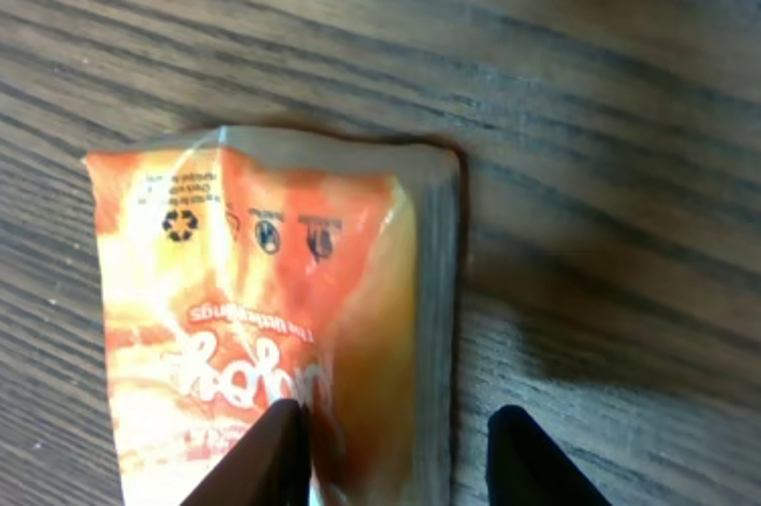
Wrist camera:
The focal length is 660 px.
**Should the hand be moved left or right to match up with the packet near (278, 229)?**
The packet near (278, 229) lies to the gripper's left.

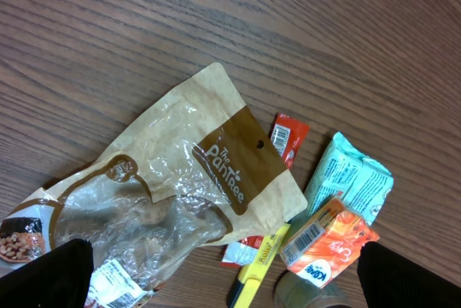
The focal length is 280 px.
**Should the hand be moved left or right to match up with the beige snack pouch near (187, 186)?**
The beige snack pouch near (187, 186) lies to the gripper's left.

